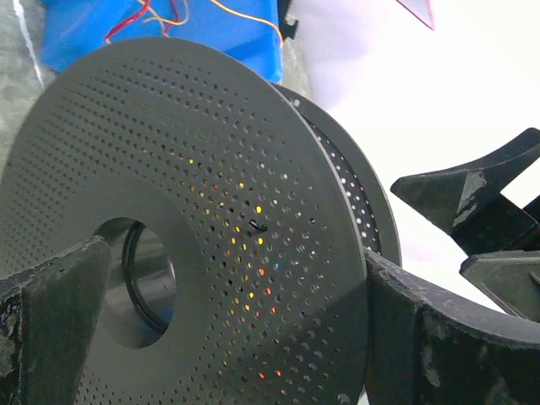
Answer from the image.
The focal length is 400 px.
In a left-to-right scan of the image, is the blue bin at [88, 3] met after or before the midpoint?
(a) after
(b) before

b

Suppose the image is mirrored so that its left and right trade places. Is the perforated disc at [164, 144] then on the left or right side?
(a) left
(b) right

b

